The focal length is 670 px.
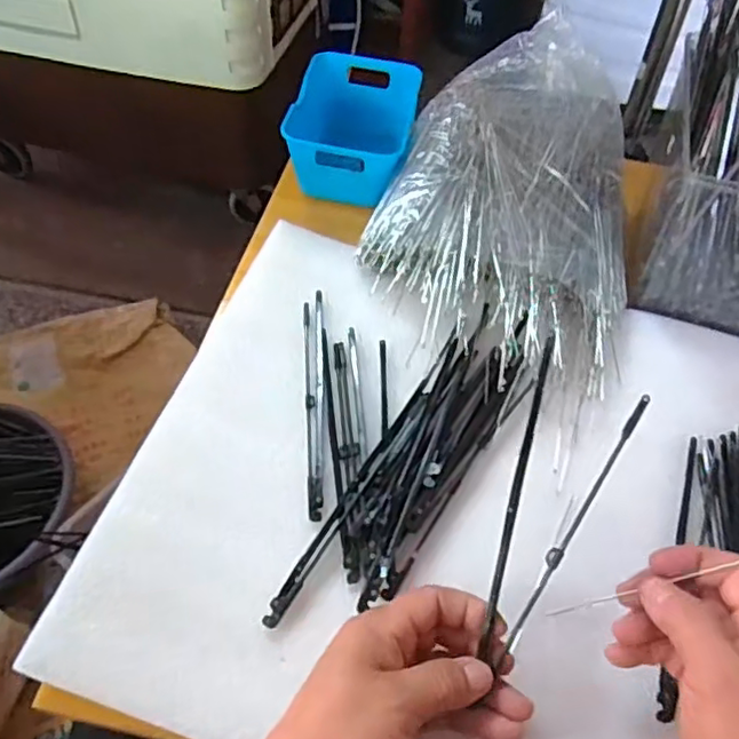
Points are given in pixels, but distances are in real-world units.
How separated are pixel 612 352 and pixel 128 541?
1.165 ft

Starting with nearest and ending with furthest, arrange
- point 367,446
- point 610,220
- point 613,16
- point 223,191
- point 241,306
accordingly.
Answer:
point 367,446 < point 241,306 < point 610,220 < point 223,191 < point 613,16

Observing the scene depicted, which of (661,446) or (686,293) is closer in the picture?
(661,446)

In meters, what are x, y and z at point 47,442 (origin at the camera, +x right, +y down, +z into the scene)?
(-0.435, 0.098, 0.911)

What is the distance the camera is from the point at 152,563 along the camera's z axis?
1.258ft

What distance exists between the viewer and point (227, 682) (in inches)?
14.04

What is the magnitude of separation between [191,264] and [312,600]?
3.021ft

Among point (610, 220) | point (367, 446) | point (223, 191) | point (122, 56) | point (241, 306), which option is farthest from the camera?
point (223, 191)

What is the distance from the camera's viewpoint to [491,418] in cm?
46.0

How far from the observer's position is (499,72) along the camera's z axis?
594mm

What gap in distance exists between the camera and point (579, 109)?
592 mm

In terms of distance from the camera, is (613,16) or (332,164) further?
(613,16)

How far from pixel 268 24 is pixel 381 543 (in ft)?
2.87

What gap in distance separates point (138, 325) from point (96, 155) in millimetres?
440

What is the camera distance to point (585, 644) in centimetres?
38.1

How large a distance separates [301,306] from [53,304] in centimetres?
84.1

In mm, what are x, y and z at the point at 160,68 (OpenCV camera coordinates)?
(-318, -459, 1027)

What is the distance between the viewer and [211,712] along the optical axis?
0.35 meters

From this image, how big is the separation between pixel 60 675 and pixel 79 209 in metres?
1.14

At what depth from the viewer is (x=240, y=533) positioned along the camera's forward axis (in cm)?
40.2

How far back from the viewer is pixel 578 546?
1.377ft

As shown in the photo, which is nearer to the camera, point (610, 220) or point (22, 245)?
point (610, 220)

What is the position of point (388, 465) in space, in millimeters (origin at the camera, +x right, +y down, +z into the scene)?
(12, 61, 429)
